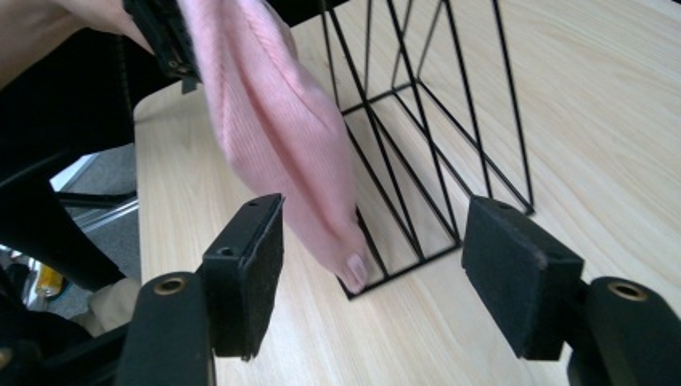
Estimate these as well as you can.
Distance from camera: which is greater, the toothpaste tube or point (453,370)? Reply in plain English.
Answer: I don't see any toothpaste tube in this image.
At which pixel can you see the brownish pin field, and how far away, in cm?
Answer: I don't see the brownish pin field anywhere in the frame.
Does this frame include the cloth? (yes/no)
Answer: yes
